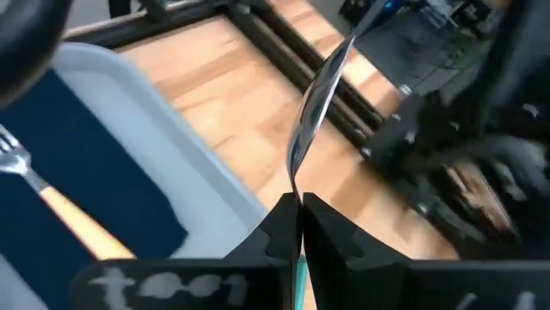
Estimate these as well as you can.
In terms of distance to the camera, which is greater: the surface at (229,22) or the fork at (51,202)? the surface at (229,22)
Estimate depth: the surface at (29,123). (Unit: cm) about 25.1 centimeters
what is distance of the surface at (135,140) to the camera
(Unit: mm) about 292 millimeters
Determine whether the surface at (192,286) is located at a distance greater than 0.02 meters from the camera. yes
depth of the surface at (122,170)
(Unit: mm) about 259 millimeters
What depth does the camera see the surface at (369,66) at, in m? about 0.522 meters
